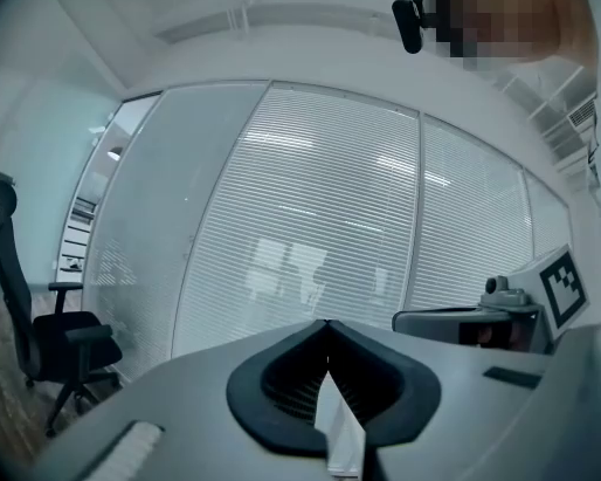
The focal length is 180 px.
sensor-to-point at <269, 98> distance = 103 centimetres.
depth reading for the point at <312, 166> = 91 centimetres.
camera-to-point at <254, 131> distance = 99 centimetres.
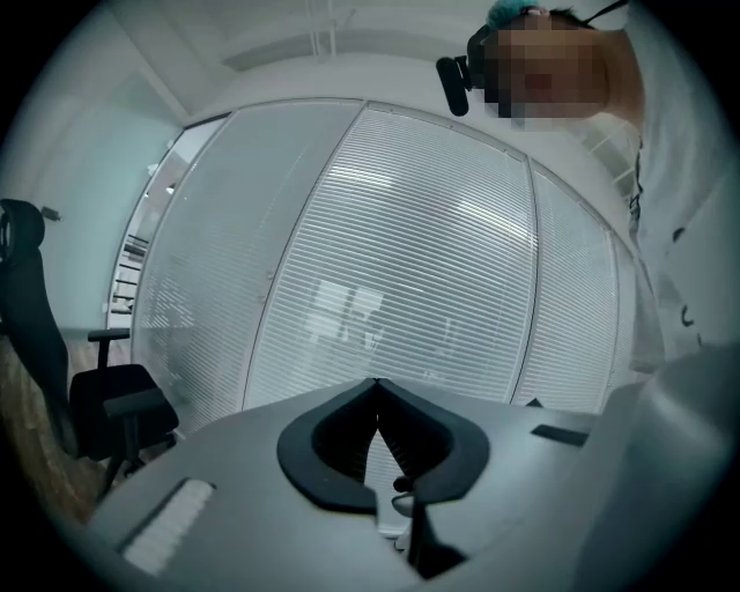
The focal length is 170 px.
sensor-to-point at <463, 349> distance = 62 centimetres.
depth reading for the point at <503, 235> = 68 centimetres.
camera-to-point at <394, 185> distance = 71 centimetres.
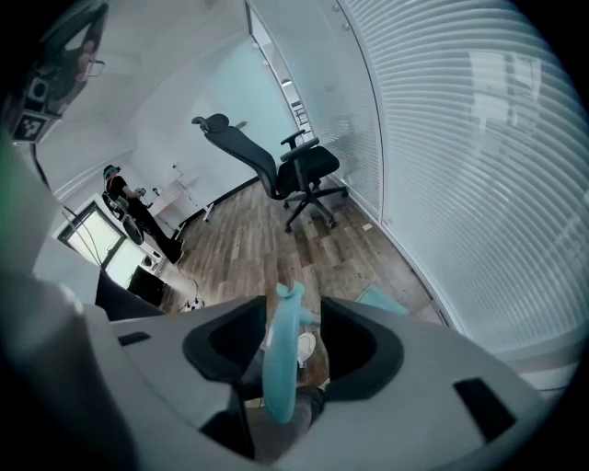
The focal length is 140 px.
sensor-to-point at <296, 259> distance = 102 centimetres.
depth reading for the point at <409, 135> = 36 centimetres.
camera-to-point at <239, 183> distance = 255 centimetres.
